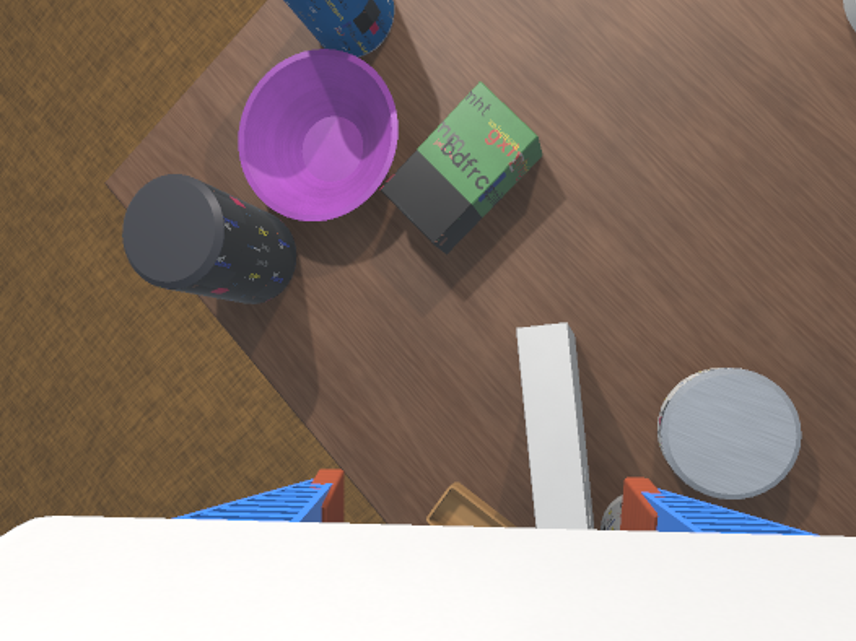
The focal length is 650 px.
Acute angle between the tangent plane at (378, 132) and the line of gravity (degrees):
47
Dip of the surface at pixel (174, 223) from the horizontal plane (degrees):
0
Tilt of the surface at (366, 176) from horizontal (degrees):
42
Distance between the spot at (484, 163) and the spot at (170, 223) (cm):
20.8
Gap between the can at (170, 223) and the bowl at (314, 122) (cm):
0.6
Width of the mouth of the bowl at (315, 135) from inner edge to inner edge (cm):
11.6
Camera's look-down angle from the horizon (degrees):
75
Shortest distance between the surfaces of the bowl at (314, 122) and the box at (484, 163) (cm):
0.5
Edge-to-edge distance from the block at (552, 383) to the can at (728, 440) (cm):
5.0
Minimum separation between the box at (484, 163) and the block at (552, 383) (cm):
9.3
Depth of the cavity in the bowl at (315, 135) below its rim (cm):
3.0
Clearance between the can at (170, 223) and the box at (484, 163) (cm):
8.7
